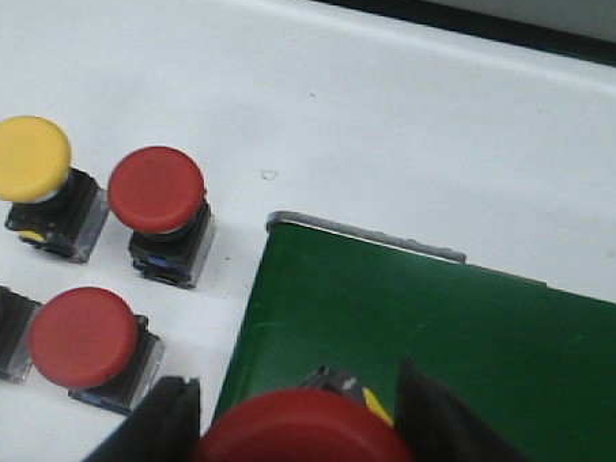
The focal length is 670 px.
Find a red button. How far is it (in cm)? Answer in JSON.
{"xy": [83, 332], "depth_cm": 24.5}
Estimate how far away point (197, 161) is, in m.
0.353
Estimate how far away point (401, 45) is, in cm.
38.4
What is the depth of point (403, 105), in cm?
37.0
